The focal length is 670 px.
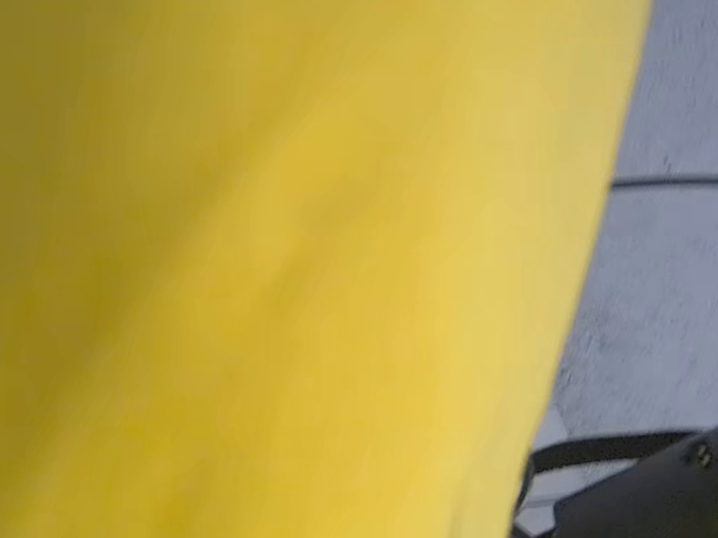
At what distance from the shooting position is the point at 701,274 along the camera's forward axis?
2.660 ft

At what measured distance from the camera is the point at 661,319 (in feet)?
2.673

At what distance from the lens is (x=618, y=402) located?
81.3 cm

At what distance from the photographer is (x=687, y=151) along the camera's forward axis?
0.825m

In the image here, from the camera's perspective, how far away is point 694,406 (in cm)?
79.5
